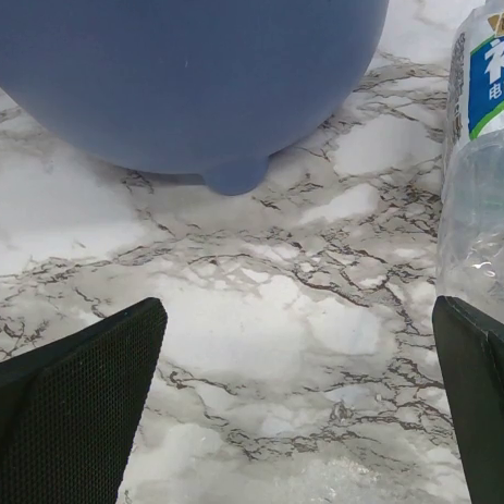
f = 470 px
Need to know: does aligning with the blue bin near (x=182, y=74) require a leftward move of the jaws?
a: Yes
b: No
a

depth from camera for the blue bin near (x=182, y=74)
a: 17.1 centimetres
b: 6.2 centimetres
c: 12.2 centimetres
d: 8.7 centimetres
a

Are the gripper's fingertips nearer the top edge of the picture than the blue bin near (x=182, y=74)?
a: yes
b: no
b

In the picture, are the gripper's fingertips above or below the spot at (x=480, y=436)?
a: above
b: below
a

